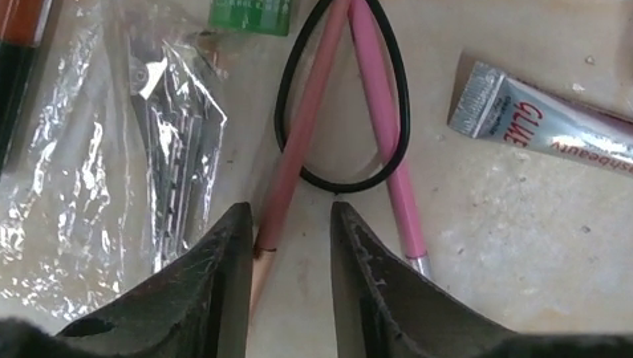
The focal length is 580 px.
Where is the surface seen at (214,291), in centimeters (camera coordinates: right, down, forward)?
(-1.6, 1.7, 9.1)

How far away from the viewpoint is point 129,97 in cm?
14.5

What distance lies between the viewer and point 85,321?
0.078m

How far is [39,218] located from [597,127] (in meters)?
0.145

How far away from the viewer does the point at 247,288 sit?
127 millimetres

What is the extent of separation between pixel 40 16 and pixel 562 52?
12.9cm

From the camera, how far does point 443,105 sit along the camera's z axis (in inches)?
5.67

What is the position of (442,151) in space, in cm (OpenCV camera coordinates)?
(3.2, -0.7, 14.7)

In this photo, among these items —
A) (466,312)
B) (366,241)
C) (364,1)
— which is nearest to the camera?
(466,312)

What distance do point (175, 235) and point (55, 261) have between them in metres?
0.036

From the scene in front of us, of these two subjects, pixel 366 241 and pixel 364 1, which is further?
pixel 364 1

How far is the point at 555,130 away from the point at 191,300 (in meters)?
0.094

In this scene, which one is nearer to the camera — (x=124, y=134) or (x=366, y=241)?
(x=366, y=241)

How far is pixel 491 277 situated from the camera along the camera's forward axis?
155 millimetres

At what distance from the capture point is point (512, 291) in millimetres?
155

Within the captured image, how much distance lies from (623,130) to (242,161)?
0.304 feet

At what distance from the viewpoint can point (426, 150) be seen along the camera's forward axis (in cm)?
14.7

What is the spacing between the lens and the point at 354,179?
0.150 metres

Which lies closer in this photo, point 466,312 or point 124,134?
point 466,312

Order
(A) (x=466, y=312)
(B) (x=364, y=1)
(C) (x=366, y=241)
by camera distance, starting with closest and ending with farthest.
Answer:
(A) (x=466, y=312)
(C) (x=366, y=241)
(B) (x=364, y=1)

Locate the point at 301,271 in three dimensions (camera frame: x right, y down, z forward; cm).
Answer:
(-0.4, 2.5, 15.7)

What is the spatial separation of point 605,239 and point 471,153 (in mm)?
42

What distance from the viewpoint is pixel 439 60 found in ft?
0.463
